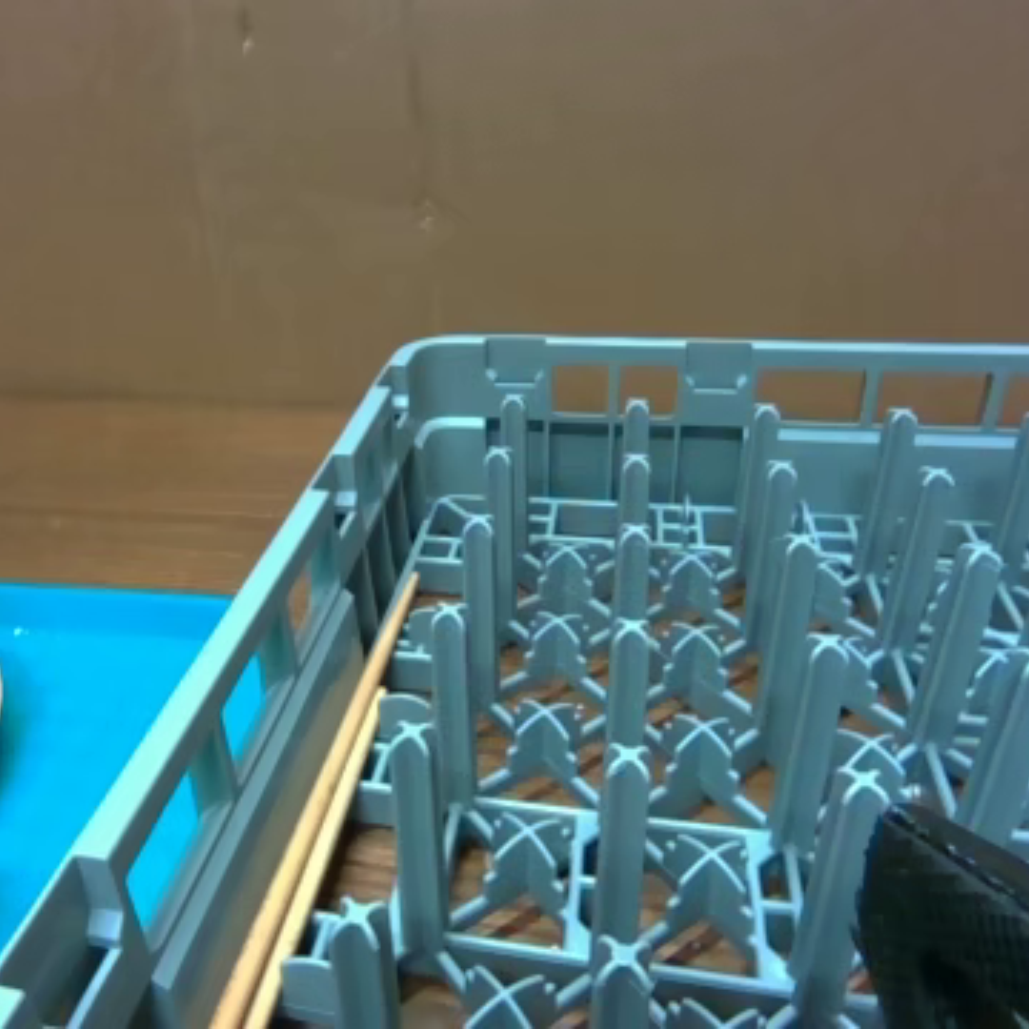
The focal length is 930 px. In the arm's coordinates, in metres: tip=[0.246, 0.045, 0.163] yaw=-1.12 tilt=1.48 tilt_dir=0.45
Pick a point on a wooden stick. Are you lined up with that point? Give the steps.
Wooden stick: at (341, 773)
Spot straight below the gripper: below the image
Error right in the image ≈ -0.034 m
Error up in the image ≈ 0.163 m
Image right, in the arm's axes = (cos(yaw), sin(yaw)) = (cos(-1.12), sin(-1.12)) = (0.436, -0.900)
Image up, in the arm's axes = (-sin(yaw), cos(yaw)) = (0.900, 0.436)
Move = error right × image right + error up × image up = -0.034 × (0.436, -0.900) + 0.163 × (0.900, 0.436) = (0.132, 0.102) m
New position = tip + move = (0.246, 0.045) + (0.132, 0.102) = (0.378, 0.147) m
Distance to move = √(0.132² + 0.102²) = 0.167 m
Lined up (within 0.02 m)? 0.167 ≥ 0.02, so no
